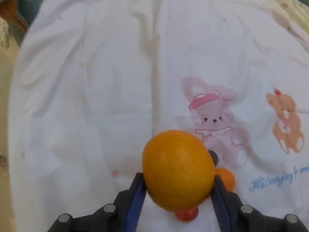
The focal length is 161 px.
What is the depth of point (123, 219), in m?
0.069
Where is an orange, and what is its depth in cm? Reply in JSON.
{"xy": [178, 169], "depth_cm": 9.5}
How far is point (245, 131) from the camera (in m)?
0.247
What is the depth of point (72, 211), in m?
0.151
